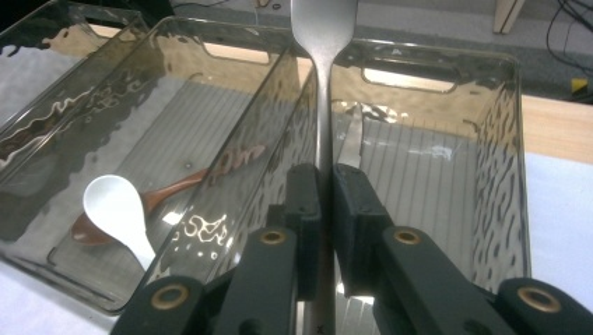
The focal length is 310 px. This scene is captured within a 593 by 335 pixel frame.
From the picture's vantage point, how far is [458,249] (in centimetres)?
23.1

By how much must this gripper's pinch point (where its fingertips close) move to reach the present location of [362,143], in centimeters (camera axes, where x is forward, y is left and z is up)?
(18.4, -5.6, 3.1)

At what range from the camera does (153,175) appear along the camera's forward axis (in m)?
0.302

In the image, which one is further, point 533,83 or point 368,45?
point 533,83

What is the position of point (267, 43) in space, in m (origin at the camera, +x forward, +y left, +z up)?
(0.306, 0.028, 0.125)

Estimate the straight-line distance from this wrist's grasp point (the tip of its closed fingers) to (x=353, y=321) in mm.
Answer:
146

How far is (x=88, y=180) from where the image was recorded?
0.285 m

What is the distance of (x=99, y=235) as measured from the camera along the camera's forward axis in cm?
25.5

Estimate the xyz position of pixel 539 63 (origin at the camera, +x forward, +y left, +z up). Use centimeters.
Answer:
(122.5, -98.7, 42.4)

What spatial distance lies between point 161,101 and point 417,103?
278mm

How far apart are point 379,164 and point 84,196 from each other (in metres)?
0.260

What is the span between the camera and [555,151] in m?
0.268

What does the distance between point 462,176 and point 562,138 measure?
0.340ft

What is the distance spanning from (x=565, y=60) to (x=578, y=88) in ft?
0.593

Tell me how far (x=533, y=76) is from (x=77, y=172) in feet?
4.963

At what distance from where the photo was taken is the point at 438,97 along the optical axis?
0.283 metres

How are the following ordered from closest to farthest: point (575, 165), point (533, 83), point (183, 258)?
point (183, 258) < point (575, 165) < point (533, 83)

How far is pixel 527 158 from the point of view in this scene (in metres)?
0.267

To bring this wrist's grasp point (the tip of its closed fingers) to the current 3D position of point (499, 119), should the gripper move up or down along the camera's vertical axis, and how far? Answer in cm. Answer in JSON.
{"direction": "up", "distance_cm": 4.4}

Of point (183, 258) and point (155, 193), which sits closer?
point (183, 258)

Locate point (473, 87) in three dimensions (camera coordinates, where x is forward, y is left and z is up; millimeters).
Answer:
(263, -154, 70)

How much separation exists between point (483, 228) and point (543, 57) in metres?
1.436

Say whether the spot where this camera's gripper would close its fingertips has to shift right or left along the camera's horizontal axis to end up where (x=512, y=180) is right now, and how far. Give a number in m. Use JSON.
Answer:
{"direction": "right", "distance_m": 0.125}

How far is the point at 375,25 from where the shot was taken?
1.490 m

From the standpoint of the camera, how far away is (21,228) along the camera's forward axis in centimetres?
26.3

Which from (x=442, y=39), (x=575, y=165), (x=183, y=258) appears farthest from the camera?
(x=442, y=39)

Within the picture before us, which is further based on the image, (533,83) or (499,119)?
(533,83)
